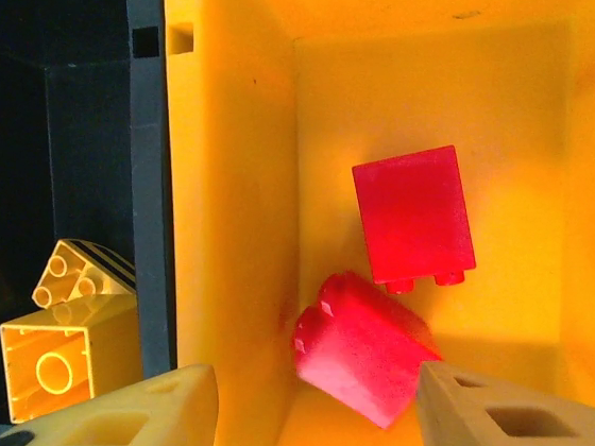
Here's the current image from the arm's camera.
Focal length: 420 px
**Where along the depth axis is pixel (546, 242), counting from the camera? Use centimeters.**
14.6 centimeters

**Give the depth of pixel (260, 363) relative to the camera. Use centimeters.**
12.7 centimeters

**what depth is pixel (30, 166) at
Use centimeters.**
18.9 centimeters

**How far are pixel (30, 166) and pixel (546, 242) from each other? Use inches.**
8.5 inches

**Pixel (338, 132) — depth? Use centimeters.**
16.3 centimeters

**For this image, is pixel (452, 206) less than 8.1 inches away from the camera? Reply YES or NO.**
YES

